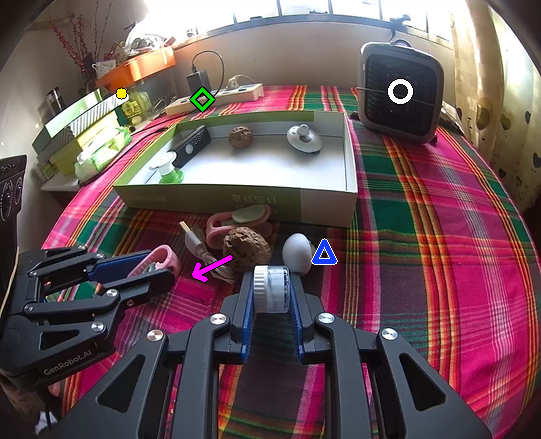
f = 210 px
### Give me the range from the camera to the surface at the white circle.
Depth: 17.2 cm.

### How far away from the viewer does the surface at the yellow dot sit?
Around 36.3 cm.

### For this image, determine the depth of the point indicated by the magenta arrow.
Approximately 14.0 cm.

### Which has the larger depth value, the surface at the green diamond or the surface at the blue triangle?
Probably the surface at the green diamond.

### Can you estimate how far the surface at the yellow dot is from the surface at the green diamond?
I'd say 25.0 cm.

